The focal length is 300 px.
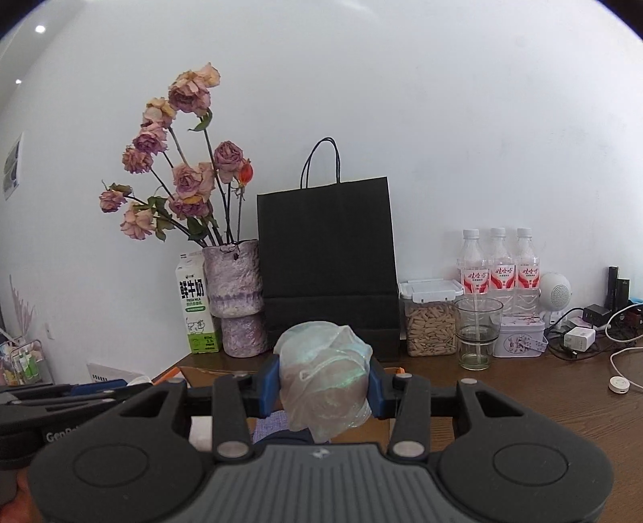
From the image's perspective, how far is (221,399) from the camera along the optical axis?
77mm

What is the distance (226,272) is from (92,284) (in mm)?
712

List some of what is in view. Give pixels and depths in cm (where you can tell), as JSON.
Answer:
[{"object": "seed jar", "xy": [430, 318], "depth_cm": 50.6}, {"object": "glass", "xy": [477, 332]}, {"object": "crumpled clear plastic bag", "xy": [326, 378]}]

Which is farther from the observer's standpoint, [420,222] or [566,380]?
[420,222]

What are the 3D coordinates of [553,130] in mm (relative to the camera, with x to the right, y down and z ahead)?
(521, -360, 447)

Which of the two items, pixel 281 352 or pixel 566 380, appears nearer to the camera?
pixel 281 352

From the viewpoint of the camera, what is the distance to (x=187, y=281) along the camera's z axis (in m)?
0.625

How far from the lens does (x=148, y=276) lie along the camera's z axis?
77.1 cm

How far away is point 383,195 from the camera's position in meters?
0.472

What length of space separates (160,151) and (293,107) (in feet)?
1.015

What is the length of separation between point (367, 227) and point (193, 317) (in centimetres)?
43.3

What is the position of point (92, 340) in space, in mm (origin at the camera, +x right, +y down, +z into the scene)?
(-919, 201, 925)

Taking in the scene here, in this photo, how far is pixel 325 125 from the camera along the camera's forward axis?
0.573 metres

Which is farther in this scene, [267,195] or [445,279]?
[445,279]

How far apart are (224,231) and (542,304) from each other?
673mm

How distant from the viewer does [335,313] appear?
54.3cm

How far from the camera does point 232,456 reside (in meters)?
0.053

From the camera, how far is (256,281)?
59.6cm
